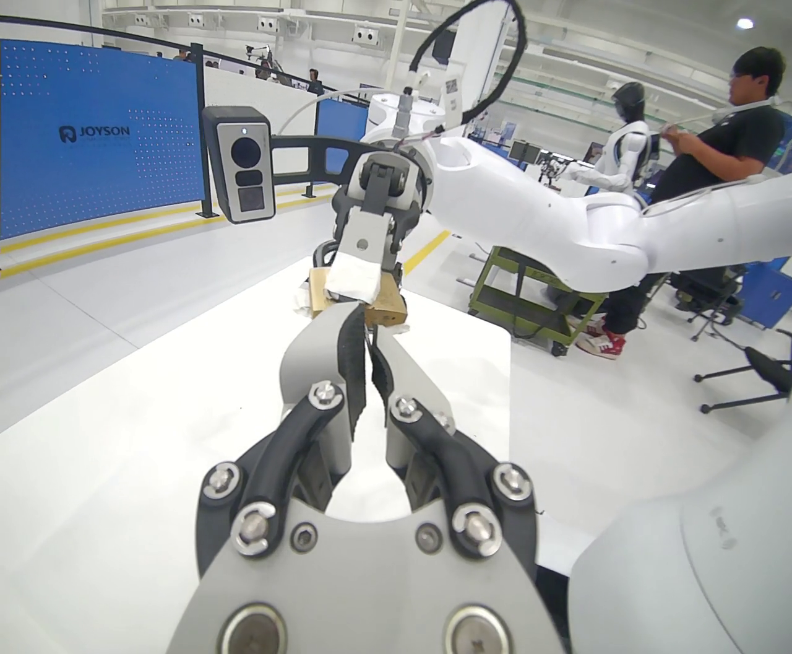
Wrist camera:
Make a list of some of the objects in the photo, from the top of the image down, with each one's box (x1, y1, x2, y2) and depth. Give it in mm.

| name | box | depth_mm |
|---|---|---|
| white humanoid robot | [562, 82, 652, 193] | 1779 |
| blue partition panel | [317, 100, 368, 173] | 3407 |
| green utility cart | [468, 246, 608, 357] | 1881 |
| red sneaker | [567, 315, 605, 337] | 2026 |
| red sneaker | [575, 331, 626, 360] | 1925 |

